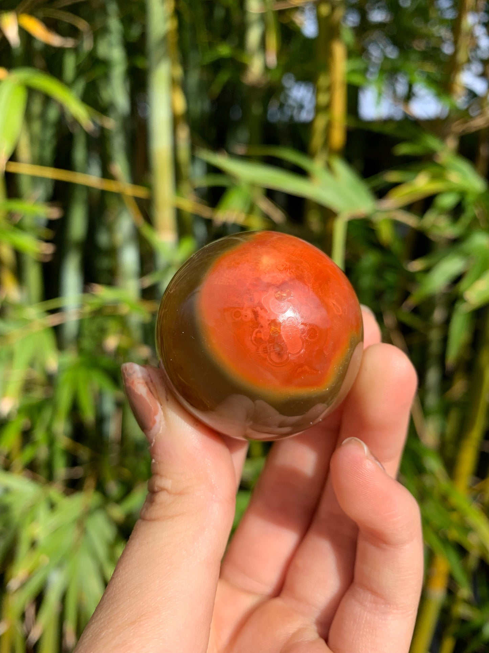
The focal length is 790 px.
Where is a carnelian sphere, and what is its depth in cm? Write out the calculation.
Position in the image: (259, 335)
Opposite edges: (226, 237), (291, 435)
Size in the image = √((291 − 226)² + (435 − 237)²) = 208 px
True size ≈ 5.2 cm
Distance = focal length × true size ÷ size in the image = 790 × 5.2 ÷ 208 = 19.8 cm
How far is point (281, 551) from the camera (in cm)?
24.8
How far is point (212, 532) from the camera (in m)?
0.214
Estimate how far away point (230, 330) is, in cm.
19.5
